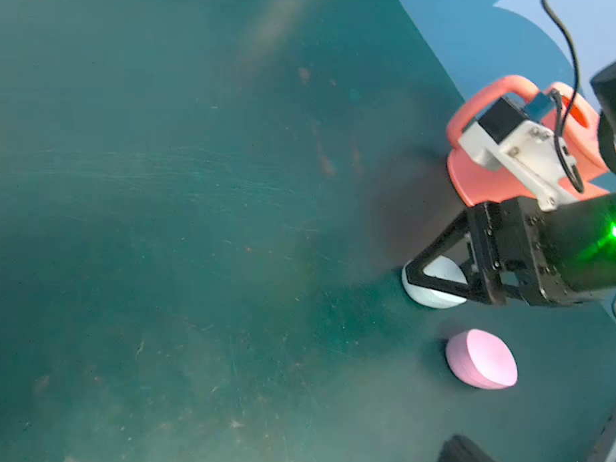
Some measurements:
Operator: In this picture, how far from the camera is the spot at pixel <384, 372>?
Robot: Estimated at 14.6 in.
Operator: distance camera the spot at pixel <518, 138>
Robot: Estimated at 17.1 in.
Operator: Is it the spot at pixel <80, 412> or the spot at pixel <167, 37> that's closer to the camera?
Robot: The closer one is the spot at pixel <80, 412>.
